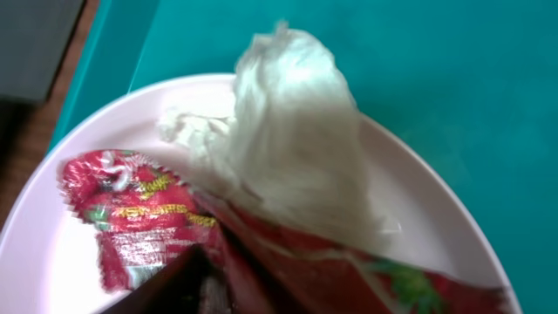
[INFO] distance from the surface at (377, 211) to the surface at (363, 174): 0.014 m.
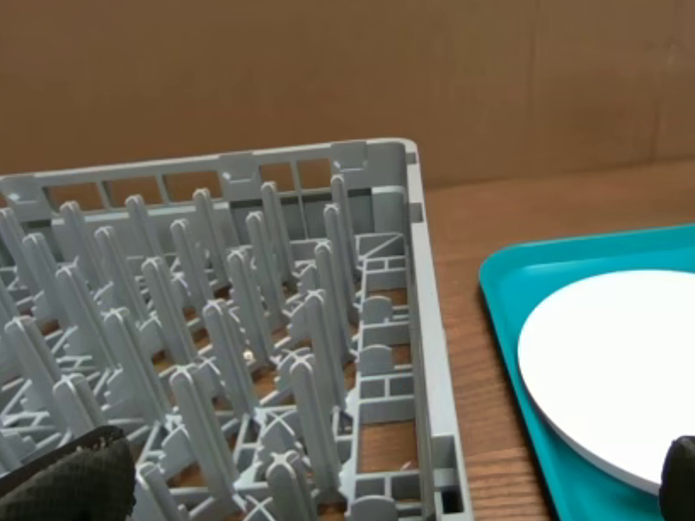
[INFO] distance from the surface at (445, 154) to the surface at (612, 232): 0.198 m.
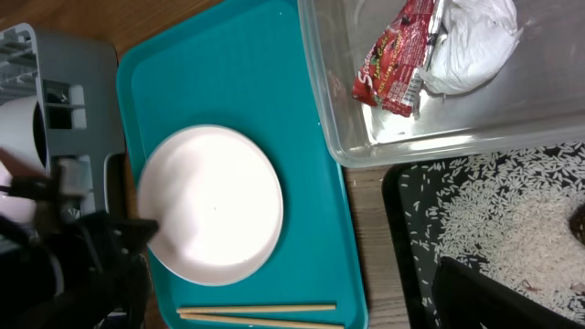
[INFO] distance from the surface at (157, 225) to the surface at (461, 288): 0.368 m.
